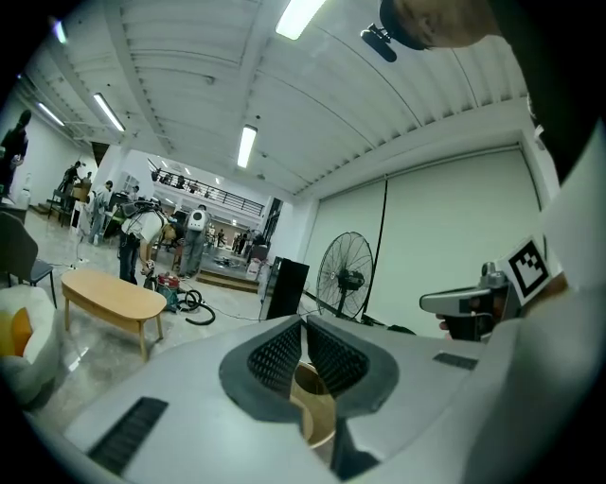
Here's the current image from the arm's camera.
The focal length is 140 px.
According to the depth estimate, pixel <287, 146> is 2.29 meters from the camera.
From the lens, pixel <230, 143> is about 2.42 meters away.
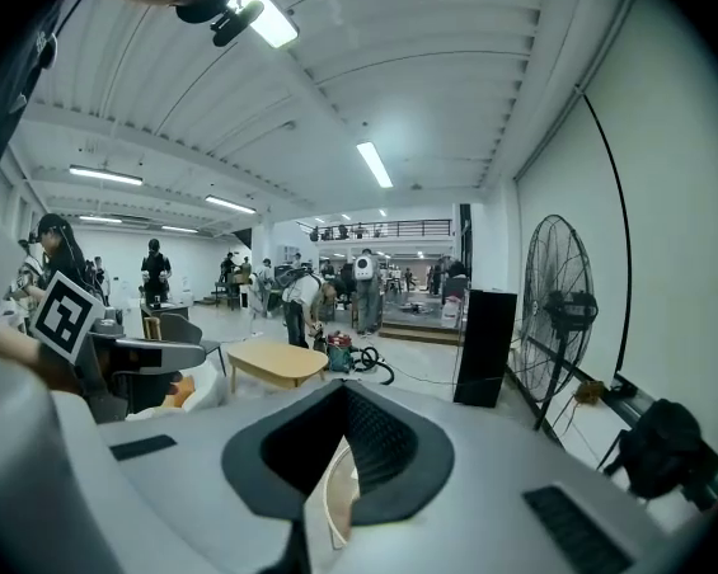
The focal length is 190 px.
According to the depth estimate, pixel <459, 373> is 1.58 meters from the camera.
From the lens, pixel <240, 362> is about 1.45 meters away.
